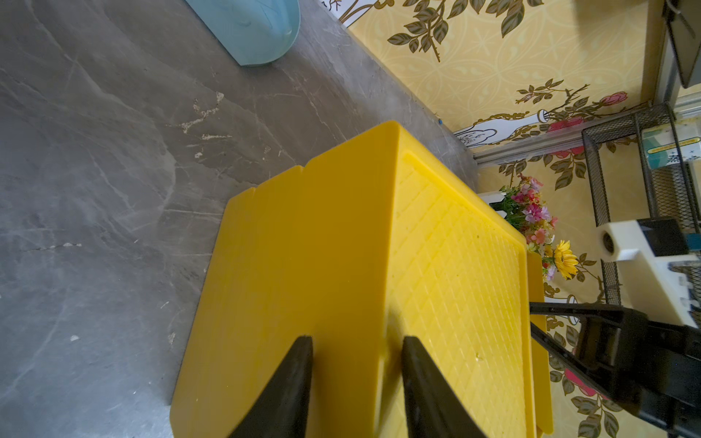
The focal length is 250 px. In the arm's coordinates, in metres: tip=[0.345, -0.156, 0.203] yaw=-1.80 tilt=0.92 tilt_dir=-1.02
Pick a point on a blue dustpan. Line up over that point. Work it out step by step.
Blue dustpan: at (254, 28)
Going straight down, the gripper lands at: (352, 351)
Offset right in the picture ≈ 0.025 m (measured parallel to the ground, though from here the point appears left of the landing spot)
Offset up in the picture ≈ 0.281 m
Picture right, in the arm's axes = (cos(yaw), sin(yaw)) = (cos(-1.80), sin(-1.80)) = (-0.227, -0.974)
Picture up, in the arm's axes = (-sin(yaw), cos(yaw)) = (0.974, -0.227)
Move = offset right × picture right + offset up × picture up = 0.025 × (-0.227, -0.974) + 0.281 × (0.974, -0.227) = (0.268, -0.088) m
New position = tip + move = (0.345, -0.156) + (0.268, -0.088) = (0.613, -0.244) m
Distance to move = √(0.268² + (-0.088)²) = 0.282 m
Lined up before the move (within 0.02 m)? 0.282 ≥ 0.02, so no
